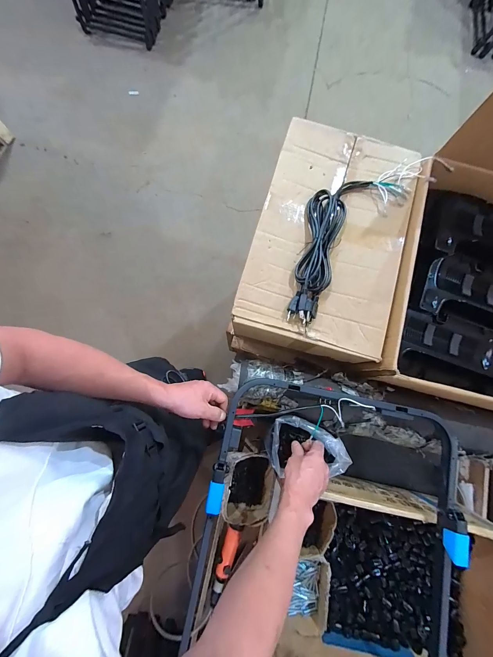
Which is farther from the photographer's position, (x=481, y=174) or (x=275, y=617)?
(x=481, y=174)

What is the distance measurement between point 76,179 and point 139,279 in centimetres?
74.9

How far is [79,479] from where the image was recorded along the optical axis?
29.5 cm

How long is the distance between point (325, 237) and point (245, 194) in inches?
49.13

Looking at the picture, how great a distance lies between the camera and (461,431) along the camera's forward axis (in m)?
0.62

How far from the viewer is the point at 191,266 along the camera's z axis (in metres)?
1.64

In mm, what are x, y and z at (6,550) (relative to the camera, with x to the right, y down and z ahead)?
(-187, 173, 210)

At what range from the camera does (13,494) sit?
0.24 metres

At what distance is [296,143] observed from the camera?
666 millimetres

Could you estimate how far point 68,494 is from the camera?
0.27m

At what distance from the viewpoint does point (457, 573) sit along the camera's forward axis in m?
0.71

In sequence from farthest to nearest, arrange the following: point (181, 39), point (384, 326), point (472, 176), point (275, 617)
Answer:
point (181, 39) → point (472, 176) → point (384, 326) → point (275, 617)

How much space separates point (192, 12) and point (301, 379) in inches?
104.88

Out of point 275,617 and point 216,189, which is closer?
point 275,617

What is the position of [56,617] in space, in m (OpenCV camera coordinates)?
(-0.145, 0.221, 0.207)

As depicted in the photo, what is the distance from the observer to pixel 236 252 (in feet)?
5.58

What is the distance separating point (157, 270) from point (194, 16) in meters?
1.85

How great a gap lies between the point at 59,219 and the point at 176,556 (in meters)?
1.89

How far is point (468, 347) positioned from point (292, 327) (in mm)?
483

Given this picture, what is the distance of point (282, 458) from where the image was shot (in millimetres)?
660

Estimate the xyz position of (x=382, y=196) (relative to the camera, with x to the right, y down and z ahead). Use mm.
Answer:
(329, -318, 651)

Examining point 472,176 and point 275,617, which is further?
point 472,176

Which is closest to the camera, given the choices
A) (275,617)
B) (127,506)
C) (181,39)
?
(127,506)
